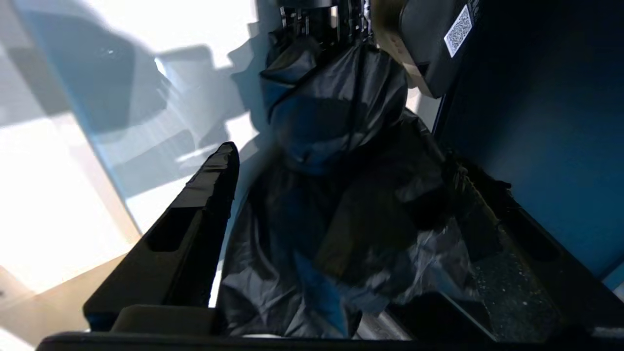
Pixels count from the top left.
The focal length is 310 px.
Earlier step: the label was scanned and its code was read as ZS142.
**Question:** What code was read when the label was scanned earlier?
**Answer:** The code read from the label was ZS142.

**Question:** Give the depth of point (x=321, y=211) relative to the camera.
**Answer:** Approximately 0.178 meters

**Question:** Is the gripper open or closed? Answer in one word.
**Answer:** Open

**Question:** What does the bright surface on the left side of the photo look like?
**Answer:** A pale, shiny surface with shadows

**Question:** Give me the depth of point (x=395, y=38).
**Answer:** Approximately 0.200 meters

**Question:** What is the distance between the camera and the crumpled black plastic bag @ (x=351, y=195)?
**Answer:** Approximately 0.166 meters

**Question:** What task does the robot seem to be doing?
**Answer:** Handling a black plastic bag

